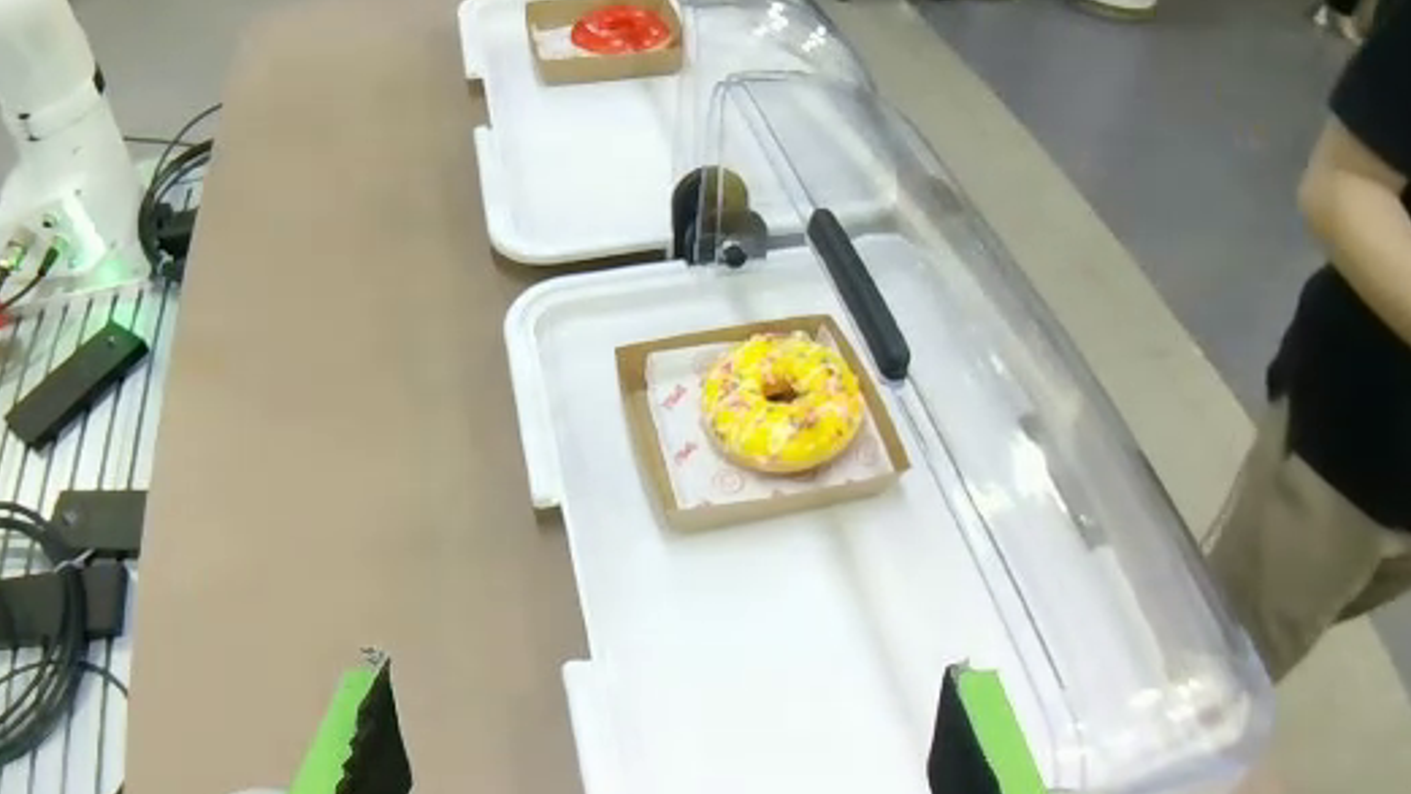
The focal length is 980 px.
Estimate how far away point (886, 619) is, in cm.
49.0
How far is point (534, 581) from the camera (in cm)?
52.6
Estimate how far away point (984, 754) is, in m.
0.111
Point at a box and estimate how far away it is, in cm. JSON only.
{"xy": [797, 491], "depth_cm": 52.7}
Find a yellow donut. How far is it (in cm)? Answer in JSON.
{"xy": [781, 399], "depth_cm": 57.2}
